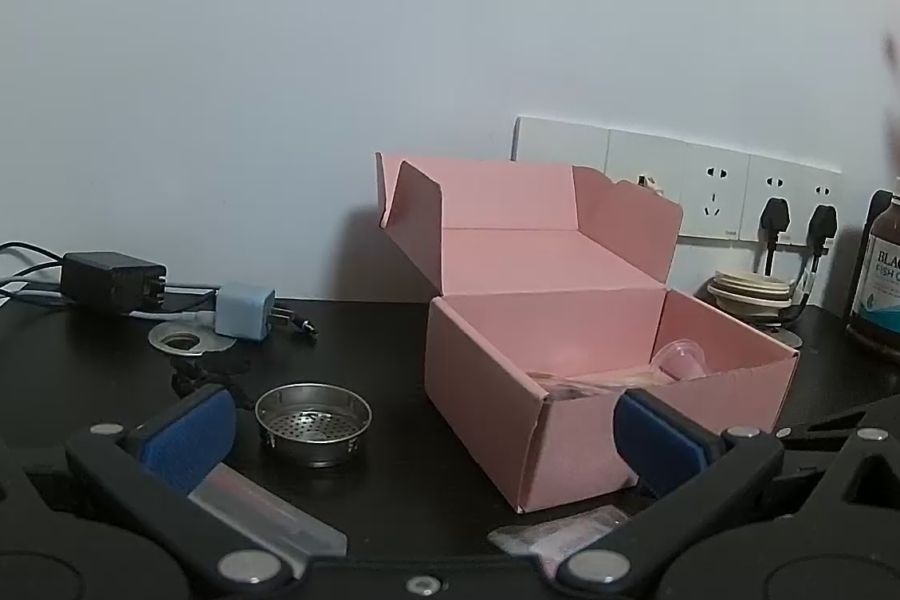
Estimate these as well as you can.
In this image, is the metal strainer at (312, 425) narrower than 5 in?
yes
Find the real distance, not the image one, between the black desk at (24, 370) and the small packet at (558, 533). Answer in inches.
From the black desk at (24, 370) to the small packet at (558, 533) it is 11.8 in.
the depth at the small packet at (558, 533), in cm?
The estimated depth of the small packet at (558, 533) from the camera is 22.3 cm.
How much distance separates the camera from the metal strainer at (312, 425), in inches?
In camera coordinates, the metal strainer at (312, 425) has a depth of 11.1 in.
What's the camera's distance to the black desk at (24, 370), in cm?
In this image, the depth of the black desk at (24, 370) is roughly 28.6 cm.
